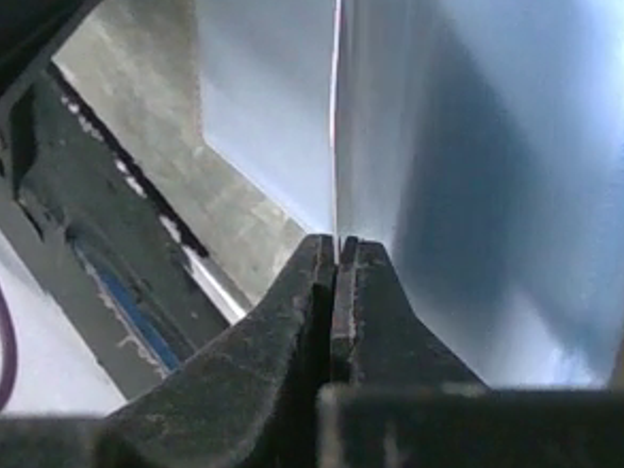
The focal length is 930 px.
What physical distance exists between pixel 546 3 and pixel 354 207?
79 mm

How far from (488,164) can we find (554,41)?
0.03 m

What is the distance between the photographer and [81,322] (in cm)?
39.5

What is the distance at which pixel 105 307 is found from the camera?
0.36 meters

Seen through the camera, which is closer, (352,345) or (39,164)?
(352,345)

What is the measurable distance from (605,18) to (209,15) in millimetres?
117

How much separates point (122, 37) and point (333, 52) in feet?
0.40

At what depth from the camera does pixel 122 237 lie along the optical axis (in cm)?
34.0

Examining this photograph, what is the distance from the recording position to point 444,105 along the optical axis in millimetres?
155

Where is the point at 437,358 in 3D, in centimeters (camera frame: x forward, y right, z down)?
(9.3, 1.3, 1.2)

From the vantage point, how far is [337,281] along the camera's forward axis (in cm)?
12.3

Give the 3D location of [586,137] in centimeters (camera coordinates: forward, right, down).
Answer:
(12.4, 3.8, -1.3)

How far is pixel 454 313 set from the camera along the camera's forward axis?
0.554 ft

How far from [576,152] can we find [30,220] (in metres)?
0.31

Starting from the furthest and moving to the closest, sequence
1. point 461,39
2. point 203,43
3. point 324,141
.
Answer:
point 203,43
point 324,141
point 461,39

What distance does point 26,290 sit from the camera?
0.45 meters

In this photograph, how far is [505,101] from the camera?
0.14 meters

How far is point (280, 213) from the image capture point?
0.25m

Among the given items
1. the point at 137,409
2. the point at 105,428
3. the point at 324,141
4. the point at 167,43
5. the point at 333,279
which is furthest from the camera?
the point at 167,43

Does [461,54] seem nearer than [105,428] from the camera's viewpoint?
No

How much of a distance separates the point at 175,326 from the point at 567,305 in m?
0.21

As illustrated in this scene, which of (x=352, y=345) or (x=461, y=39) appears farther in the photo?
(x=461, y=39)

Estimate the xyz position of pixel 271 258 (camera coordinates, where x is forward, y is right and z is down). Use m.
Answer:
(0.261, -0.011, 0.006)
